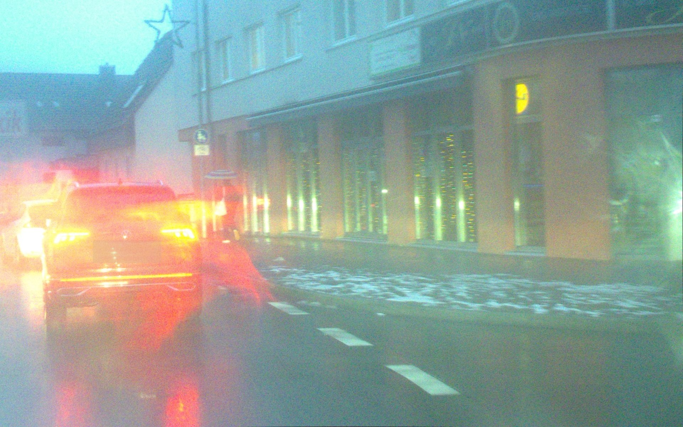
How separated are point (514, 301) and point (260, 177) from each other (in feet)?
66.1

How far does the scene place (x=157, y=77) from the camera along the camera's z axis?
164 feet

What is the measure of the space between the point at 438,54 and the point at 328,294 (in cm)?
783

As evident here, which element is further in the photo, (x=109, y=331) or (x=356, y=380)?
(x=356, y=380)

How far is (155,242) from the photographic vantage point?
1330 cm

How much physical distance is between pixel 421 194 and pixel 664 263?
6651 millimetres

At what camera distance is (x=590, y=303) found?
572 inches

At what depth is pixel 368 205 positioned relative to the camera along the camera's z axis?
27.0 m

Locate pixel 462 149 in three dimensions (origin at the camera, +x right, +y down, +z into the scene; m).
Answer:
(2.24, -1.07, 22.10)

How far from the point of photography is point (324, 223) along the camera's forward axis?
97.4 ft

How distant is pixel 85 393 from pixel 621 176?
30.3ft

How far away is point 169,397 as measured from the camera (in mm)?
13261

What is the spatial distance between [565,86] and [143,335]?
345 inches

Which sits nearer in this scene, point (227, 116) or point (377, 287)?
point (377, 287)

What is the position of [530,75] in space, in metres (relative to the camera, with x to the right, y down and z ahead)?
(3.09, -2.15, 19.66)

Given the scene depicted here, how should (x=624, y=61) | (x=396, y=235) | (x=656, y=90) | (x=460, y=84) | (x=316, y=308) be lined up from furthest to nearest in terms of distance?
(x=396, y=235), (x=460, y=84), (x=656, y=90), (x=624, y=61), (x=316, y=308)

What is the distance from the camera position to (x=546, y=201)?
19480 mm

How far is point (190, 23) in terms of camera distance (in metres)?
33.5

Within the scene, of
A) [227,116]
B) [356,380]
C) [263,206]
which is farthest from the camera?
[227,116]

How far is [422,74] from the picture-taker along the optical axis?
76.4 ft

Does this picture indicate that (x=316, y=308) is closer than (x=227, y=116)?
Yes

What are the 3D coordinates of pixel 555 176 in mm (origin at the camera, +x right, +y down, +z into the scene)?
(3415, -513, 19276)

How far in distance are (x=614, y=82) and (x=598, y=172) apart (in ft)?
4.54
